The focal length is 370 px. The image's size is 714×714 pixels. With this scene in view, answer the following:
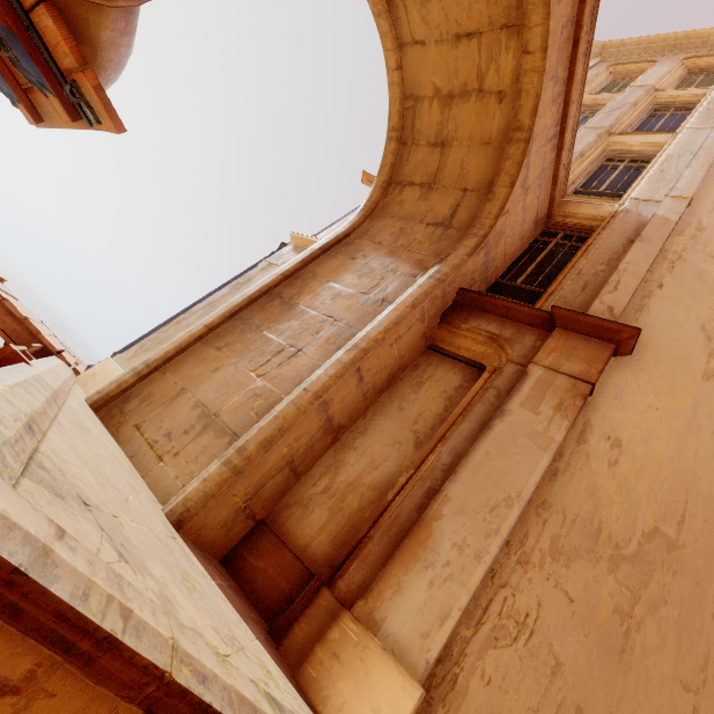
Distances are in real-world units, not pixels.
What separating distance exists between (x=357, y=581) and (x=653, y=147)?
439 inches

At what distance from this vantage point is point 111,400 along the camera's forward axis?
4.88 meters

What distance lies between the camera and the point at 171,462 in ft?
13.1

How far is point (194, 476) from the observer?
3.79 metres

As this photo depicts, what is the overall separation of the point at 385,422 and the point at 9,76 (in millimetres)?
4594

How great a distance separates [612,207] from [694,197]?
1.19m

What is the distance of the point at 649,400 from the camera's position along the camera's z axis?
4130 millimetres

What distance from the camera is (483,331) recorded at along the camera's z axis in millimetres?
5136

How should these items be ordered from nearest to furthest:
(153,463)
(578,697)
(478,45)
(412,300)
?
(578,697), (153,463), (412,300), (478,45)

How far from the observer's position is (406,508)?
11.7ft

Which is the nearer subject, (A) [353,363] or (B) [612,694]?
(B) [612,694]

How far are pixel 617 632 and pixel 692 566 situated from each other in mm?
984

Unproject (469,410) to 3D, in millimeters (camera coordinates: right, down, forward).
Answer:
(1319, 626, 4346)

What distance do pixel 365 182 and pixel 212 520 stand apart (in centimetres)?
999

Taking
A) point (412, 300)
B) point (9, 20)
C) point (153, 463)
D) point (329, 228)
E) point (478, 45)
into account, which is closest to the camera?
point (9, 20)

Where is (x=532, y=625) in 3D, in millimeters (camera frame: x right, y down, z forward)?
(1397, 2133, 2938)

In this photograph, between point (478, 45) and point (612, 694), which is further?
point (478, 45)

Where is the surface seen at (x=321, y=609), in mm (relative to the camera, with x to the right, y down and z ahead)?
(-298, 2096, 3081)

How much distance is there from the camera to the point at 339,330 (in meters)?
5.01

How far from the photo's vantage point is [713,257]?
5566 millimetres

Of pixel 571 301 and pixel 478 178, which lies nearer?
pixel 571 301

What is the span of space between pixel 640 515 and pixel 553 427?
105 cm

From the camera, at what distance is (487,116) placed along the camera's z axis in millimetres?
5871
